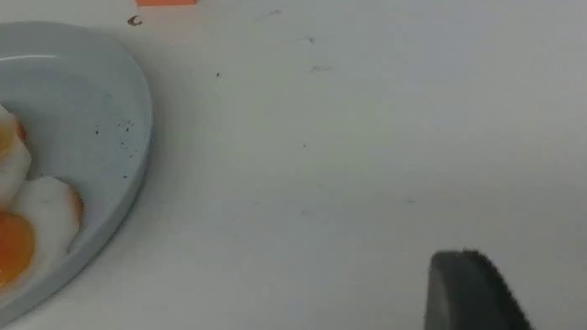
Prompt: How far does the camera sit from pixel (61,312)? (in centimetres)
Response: 28.9

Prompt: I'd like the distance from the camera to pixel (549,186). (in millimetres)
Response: 296

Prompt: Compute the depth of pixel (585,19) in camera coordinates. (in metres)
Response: 0.352

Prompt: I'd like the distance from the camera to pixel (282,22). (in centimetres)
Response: 38.6

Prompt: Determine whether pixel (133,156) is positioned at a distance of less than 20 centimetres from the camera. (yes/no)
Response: no

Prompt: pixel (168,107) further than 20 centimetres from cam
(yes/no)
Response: yes

